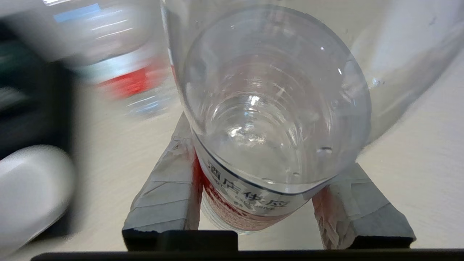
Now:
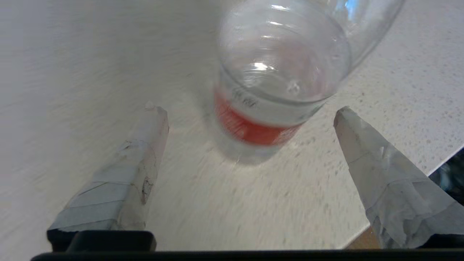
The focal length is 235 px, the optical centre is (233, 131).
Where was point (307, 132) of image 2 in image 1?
[439, 171]
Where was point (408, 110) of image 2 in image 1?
out of view
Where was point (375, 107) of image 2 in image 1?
out of view
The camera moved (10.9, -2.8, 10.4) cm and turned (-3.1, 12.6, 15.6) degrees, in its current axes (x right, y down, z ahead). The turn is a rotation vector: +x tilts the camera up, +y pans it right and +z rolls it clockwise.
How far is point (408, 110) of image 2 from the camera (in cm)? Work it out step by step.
Same point in image 1: out of view, so can't triangulate
Depth ≈ 23.1 cm
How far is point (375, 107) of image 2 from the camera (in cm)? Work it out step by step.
Same point in image 1: out of view, so can't triangulate
Depth ≈ 22.7 cm
